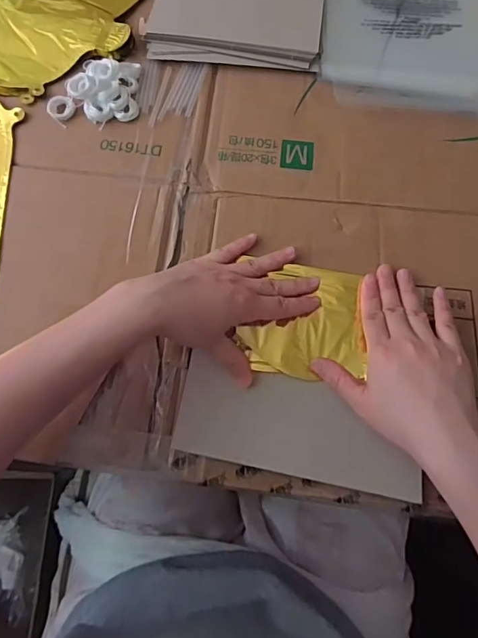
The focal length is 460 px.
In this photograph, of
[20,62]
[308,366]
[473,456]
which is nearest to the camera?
[473,456]

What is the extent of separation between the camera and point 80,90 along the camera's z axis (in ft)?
1.420

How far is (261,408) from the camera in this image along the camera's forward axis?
0.428 metres

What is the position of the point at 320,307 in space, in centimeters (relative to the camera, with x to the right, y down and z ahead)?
(7.2, -1.8, 41.9)

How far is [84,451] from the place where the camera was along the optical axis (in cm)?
41.2

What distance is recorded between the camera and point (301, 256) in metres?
0.430

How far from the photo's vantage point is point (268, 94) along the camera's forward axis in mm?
452

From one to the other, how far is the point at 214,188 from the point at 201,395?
188mm

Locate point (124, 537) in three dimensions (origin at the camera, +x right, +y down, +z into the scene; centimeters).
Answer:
(-11.5, 20.2, 54.4)

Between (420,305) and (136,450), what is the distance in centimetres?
26.4

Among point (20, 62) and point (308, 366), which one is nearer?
point (308, 366)

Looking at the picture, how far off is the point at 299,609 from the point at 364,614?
12.7cm

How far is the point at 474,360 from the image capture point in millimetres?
414

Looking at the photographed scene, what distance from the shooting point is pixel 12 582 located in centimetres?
86.4

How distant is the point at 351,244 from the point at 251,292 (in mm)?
117

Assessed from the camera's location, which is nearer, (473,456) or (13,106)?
(473,456)

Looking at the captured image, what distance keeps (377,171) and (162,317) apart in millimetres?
260

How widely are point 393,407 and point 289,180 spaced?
0.720ft

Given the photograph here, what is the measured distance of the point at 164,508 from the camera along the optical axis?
1.785ft

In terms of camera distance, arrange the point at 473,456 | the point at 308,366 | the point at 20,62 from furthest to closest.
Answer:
the point at 20,62, the point at 308,366, the point at 473,456

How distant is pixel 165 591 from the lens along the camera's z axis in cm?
48.8

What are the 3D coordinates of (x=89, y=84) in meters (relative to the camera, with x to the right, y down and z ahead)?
(-0.158, -0.245, 0.431)

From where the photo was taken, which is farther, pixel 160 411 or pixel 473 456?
pixel 160 411
